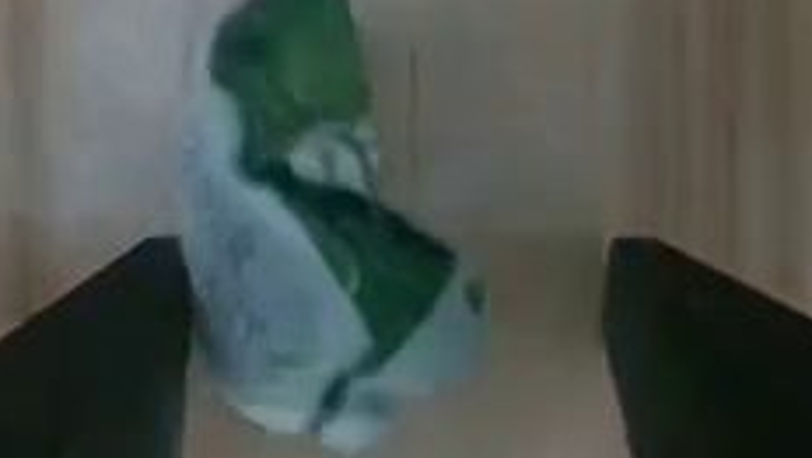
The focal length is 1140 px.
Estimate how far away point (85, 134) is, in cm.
11.1
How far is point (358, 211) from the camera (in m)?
0.098
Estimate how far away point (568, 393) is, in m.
0.109
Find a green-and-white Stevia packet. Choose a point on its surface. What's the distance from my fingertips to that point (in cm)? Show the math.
Where the fingertips would meet: at (424, 299), depth ≈ 10.9 cm
Green-and-white Stevia packet: at (341, 302), depth ≈ 9.6 cm
Forward = object depth − fingertip depth = 9.6 − 10.9 = -1.3 cm
Right of the fingertips ≈ -0.8 cm
Down from the fingertips ≈ -0.2 cm
Straight-line distance = √(forward² + right² + down²) = √((-1.3)² + (-0.8)² + (-0.2)²) = 1.5 cm
